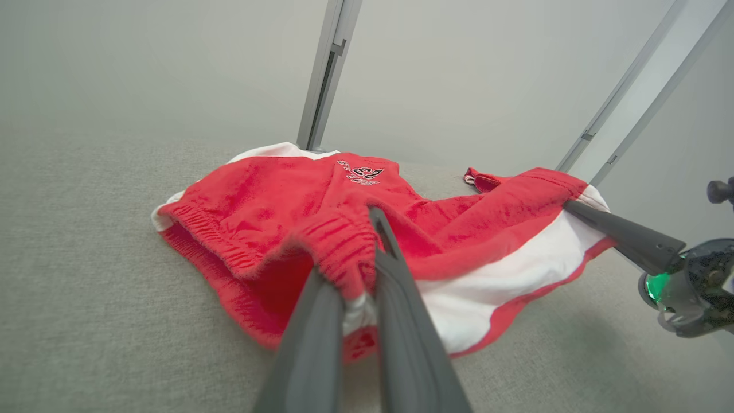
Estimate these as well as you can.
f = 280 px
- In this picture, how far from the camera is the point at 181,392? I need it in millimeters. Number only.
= 134
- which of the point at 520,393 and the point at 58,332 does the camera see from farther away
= point at 520,393
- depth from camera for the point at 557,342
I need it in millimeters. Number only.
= 250
